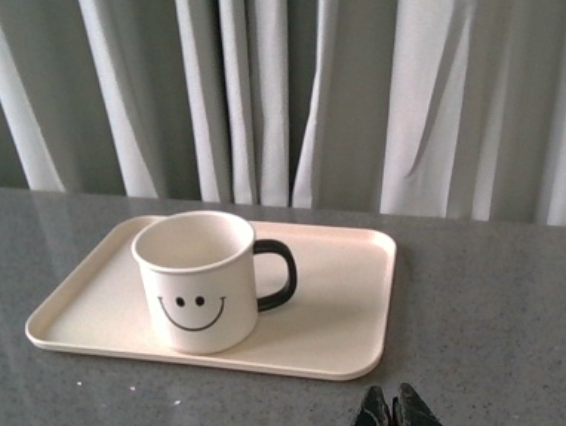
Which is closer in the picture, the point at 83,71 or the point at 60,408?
the point at 60,408

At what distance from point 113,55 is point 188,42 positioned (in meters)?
0.09

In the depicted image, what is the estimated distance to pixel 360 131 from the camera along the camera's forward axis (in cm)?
67.6

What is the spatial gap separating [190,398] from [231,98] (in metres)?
0.35

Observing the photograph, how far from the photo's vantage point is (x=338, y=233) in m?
0.64

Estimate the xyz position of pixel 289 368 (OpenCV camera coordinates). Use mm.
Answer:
(5, 120, 448)

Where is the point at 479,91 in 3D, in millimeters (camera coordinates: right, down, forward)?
(197, -121, 586)

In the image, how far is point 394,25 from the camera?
611 mm

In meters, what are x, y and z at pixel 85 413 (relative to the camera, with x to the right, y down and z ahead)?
(-0.146, 0.148, 0.439)

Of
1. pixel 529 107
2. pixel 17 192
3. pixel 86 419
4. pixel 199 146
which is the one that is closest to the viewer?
pixel 86 419

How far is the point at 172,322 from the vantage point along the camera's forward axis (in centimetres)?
46.6

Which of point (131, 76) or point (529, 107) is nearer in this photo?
point (529, 107)

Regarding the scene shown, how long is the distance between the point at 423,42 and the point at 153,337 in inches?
14.40

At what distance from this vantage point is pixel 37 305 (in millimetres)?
573

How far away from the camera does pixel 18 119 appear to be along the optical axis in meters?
0.76

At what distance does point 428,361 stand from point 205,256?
0.694ft

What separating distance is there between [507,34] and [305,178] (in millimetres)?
265

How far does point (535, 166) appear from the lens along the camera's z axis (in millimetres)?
638

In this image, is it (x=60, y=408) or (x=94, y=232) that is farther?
(x=94, y=232)

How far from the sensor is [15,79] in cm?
72.6

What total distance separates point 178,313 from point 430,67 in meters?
0.33

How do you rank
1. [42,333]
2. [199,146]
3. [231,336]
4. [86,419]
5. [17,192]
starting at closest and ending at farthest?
[86,419] < [231,336] < [42,333] < [199,146] < [17,192]

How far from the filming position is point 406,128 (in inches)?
24.53
